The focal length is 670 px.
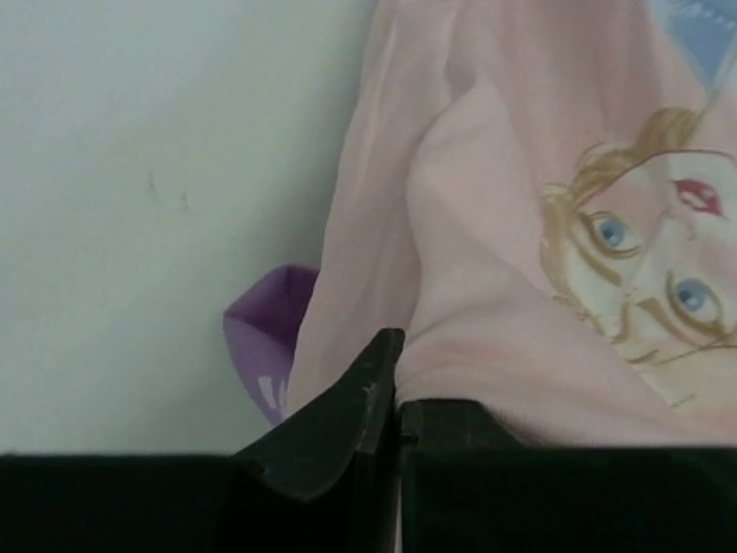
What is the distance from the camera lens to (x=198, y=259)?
0.31 m

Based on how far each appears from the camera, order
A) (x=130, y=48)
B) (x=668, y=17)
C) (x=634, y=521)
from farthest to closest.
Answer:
(x=130, y=48)
(x=668, y=17)
(x=634, y=521)

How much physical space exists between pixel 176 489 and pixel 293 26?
0.941ft

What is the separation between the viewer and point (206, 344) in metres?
0.32

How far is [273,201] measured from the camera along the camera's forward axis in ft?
1.01

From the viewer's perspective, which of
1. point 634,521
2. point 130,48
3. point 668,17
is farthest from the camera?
point 130,48

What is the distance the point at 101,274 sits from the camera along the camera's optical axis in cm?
31.9

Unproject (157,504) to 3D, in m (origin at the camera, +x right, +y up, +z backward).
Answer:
(-0.010, -0.011, -0.034)

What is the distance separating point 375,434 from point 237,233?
234 mm

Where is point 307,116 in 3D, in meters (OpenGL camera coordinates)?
(-0.027, 0.071, -0.299)

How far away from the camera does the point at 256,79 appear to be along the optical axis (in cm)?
29.9

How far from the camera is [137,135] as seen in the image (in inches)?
12.13

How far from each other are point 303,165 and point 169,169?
2.40 inches

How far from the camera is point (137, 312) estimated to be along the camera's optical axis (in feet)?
1.05

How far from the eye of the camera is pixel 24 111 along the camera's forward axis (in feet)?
1.02

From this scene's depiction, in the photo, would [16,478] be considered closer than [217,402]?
Yes

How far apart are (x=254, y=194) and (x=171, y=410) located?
111mm

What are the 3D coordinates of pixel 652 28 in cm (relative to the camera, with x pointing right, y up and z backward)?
(10.7, 9.4, -24.0)

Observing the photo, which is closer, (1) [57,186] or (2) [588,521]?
(2) [588,521]

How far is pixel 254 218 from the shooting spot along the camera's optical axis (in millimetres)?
309

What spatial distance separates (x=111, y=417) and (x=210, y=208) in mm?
112

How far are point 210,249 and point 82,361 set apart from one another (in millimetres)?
82
